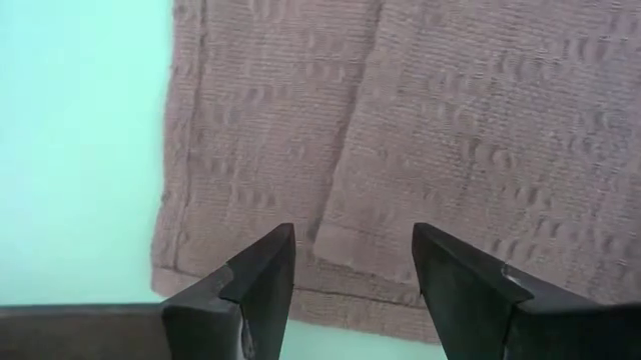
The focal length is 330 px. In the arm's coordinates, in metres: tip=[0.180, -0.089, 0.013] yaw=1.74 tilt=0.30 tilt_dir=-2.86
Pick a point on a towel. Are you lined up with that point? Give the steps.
Towel: pixel (491, 153)
Where the gripper would land: (350, 226)
Error right in the image ≈ 0.055 m
Error up in the image ≈ 0.029 m
Image right, in the arm's axes = (cos(yaw), sin(yaw)) = (cos(1.74), sin(1.74)) = (-0.168, 0.986)
Image up, in the arm's axes = (-sin(yaw), cos(yaw)) = (-0.986, -0.168)
Move = error right × image right + error up × image up = 0.055 × (-0.168, 0.986) + 0.029 × (-0.986, -0.168) = (-0.038, 0.049) m
Target = tip + move = (0.180, -0.089) + (-0.038, 0.049) = (0.142, -0.040) m
Length of the move = √((-0.038)² + 0.049²) = 0.062 m
Lined up (within 0.02 m)? 0.062 ≥ 0.02, so no
